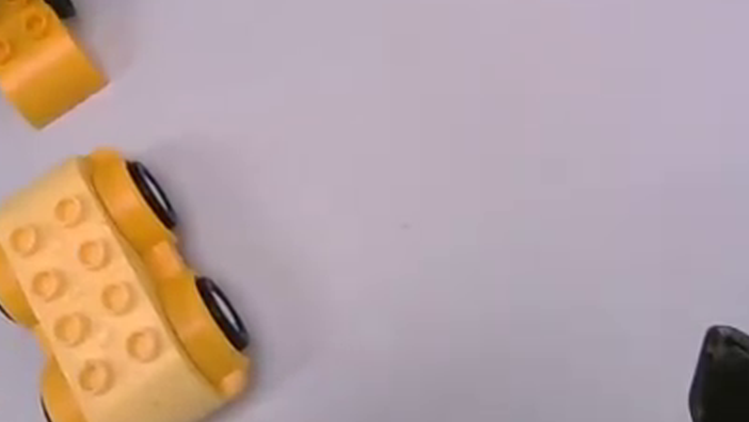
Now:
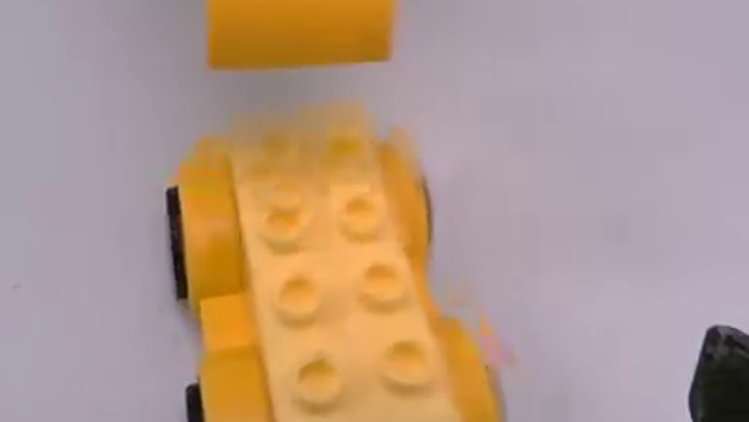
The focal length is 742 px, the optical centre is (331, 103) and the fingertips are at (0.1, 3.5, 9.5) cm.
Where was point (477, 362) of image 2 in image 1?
[199, 303]
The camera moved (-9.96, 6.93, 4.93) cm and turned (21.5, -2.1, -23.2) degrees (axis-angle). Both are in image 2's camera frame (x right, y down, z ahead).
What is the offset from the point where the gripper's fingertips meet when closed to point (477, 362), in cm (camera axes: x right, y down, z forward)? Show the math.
Same point in image 1: (199, 303)
Lens distortion: small
Corrected for the turn = (199, 303) rotated by (-21.5, 2.1, 23.2) degrees = (64, 559)
Shift in x = 64 − 477 = -413 px
Pixels from centre = 64 − 331 = -267 px
Depth = (focal length × move right − pixels from centre × move ahead) ÷ shift = (742 × (-9.96) − (-267) × 4.93) ÷ (-413) = (-7390.32 − (-1316.31)) ÷ (-413) = -6074.01 ÷ (-413) = 14.7 cm
Right of the camera = (x − centre x) × depth ÷ focal length = (477 − 331) × 14.7 ÷ 742 = 2.9 cm
Down from the camera = (y − centre y) × depth ÷ focal length = (362 − 103) × 14.7 ÷ 742 = 5.1 cm
Offset = (right, down, depth) − fingertips = (2.9, 5.1, 14.7) − (0.1, 3.5, 9.5) = (2.8, 1.6, 5.2) cm
Between the fingers? no
